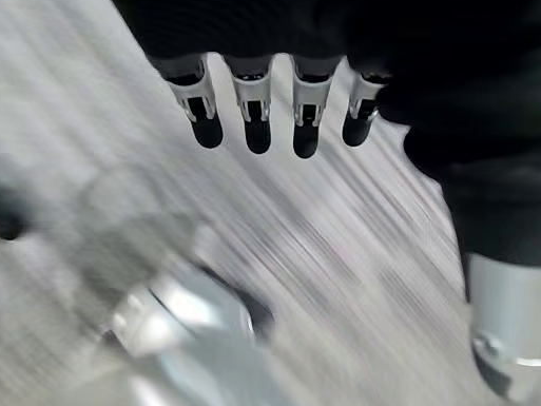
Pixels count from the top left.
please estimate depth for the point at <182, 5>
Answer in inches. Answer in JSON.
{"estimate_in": 2.4}

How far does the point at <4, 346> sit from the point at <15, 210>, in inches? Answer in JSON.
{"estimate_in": 9.3}

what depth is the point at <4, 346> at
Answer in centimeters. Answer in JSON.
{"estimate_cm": 60.7}

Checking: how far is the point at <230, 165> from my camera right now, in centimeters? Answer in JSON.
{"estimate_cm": 59.5}

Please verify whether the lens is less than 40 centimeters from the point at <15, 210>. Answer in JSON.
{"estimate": false}

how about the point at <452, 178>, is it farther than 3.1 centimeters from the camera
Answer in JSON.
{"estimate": true}

